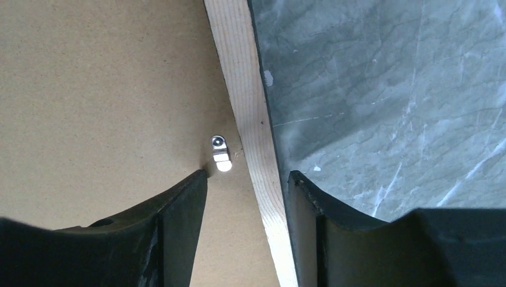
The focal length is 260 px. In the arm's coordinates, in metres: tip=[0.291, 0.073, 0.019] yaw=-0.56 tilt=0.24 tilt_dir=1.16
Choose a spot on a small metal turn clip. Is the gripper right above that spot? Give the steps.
Small metal turn clip: at (220, 149)
Spot straight below the gripper: (247, 174)
Error right in the image ≈ -0.016 m
Error up in the image ≈ 0.010 m
Image right, in the arm's axes = (cos(yaw), sin(yaw)) = (cos(-0.56), sin(-0.56)) = (0.847, -0.531)
Image up, in the arm's axes = (-sin(yaw), cos(yaw)) = (0.531, 0.847)
Move = error right · image right + error up · image up = -0.016 · (0.847, -0.531) + 0.010 · (0.531, 0.847) = (-0.008, 0.017) m
New position = tip + move = (0.291, 0.073) + (-0.008, 0.017) = (0.283, 0.090) m
Length of the move = √((-0.008)² + 0.017²) = 0.019 m
Lined up (within 0.02 m)? 0.019 < 0.02, so yes
